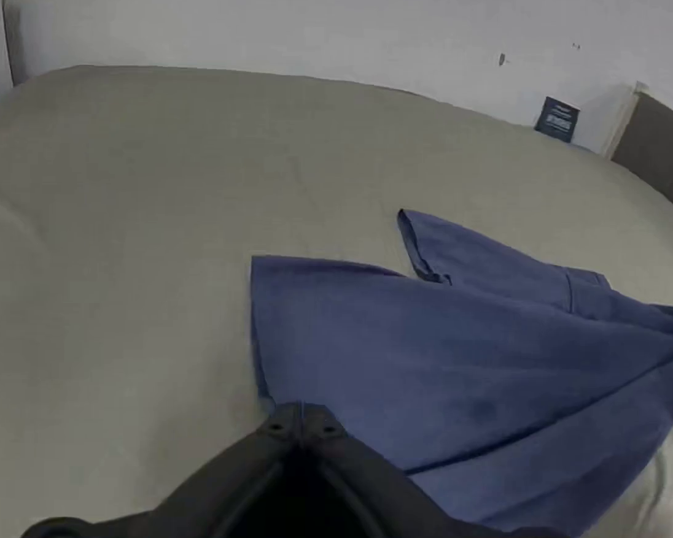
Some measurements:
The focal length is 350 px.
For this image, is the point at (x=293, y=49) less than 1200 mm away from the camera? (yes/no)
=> Yes
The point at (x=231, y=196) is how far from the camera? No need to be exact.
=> 367 mm
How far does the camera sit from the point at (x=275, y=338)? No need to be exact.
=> 244 mm
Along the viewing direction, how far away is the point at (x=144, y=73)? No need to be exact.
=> 725 mm
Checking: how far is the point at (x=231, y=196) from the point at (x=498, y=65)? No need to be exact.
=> 1012 mm
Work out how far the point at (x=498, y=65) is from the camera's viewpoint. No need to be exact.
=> 914 mm
